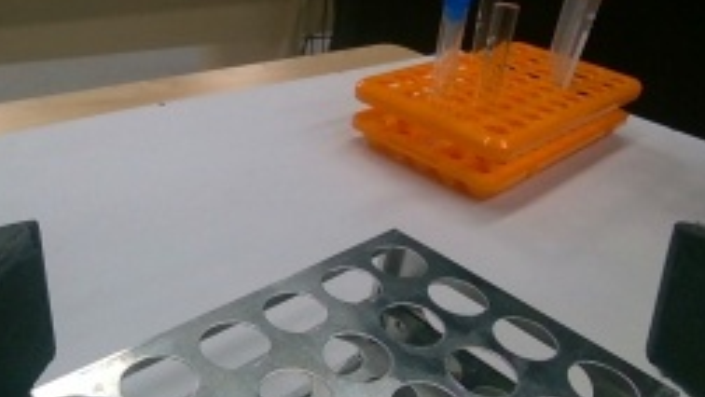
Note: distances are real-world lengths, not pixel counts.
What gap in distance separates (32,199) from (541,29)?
1212 mm

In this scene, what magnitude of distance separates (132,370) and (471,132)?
29.0cm

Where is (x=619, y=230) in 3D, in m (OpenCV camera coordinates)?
(0.169, 0.021, 0.408)

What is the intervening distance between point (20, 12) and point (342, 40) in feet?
2.635

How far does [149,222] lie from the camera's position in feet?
1.078

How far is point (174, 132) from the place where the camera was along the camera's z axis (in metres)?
0.434

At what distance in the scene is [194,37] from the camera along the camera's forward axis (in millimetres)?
1750

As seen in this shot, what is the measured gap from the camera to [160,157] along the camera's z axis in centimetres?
39.7

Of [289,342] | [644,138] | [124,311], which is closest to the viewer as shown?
[289,342]

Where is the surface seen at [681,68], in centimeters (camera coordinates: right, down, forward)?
(57.3, -22.7, 115.0)

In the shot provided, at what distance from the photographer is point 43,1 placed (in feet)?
4.654

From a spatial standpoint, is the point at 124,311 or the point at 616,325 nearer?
the point at 124,311

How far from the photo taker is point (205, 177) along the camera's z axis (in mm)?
384

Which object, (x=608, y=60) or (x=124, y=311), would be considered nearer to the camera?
(x=124, y=311)

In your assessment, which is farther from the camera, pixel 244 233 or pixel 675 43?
pixel 675 43

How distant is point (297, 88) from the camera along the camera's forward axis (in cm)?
55.6

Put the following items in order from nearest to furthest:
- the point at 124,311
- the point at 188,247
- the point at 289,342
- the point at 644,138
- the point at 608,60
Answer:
the point at 289,342 < the point at 124,311 < the point at 188,247 < the point at 644,138 < the point at 608,60

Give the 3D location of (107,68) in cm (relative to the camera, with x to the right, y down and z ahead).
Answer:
(-86.7, -46.1, 208.1)

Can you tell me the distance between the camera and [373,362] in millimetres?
162

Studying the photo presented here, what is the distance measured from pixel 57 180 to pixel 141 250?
91 mm

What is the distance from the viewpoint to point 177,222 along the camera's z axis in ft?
1.094

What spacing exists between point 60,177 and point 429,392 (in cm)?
28.7

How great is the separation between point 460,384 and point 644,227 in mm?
305
